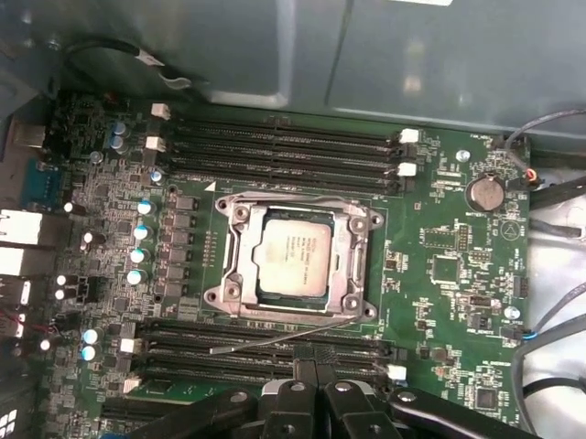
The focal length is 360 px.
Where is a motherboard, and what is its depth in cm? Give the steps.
Location: (233, 226)
Edges: (57, 265), (526, 265)
Apparent size = 526 - 57 = 469 px
True size: about 29.2 cm
Distance from the camera = focal length * true size / apparent size = 360 * 29.2 / 469 = 22.4 cm
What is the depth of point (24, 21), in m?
0.16
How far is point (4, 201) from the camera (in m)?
0.20
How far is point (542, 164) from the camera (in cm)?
24.9
